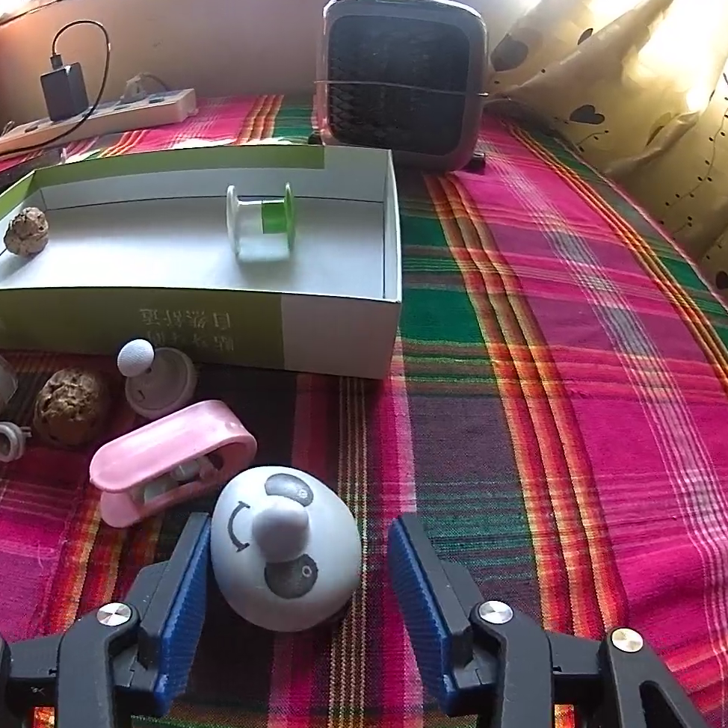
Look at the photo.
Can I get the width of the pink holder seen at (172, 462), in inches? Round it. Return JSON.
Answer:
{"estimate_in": 1}
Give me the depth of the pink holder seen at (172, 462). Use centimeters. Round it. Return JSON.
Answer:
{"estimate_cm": 12}
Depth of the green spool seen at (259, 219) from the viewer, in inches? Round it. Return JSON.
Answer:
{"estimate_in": 8}
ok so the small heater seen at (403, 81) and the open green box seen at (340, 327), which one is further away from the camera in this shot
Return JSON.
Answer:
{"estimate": "small heater"}
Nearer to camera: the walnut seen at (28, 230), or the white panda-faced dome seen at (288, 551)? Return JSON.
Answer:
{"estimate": "white panda-faced dome"}
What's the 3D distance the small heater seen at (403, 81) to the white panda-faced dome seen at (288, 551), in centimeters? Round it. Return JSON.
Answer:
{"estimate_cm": 29}
